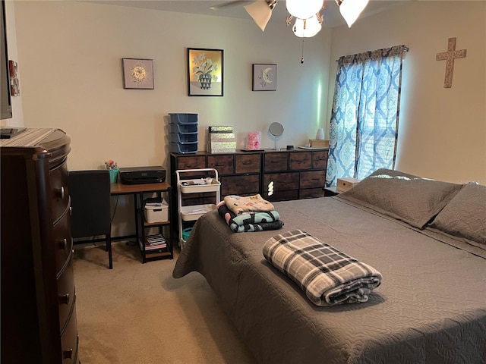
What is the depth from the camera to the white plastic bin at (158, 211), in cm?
345.1
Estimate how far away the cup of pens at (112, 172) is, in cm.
365.4
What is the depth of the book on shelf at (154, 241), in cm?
356.2
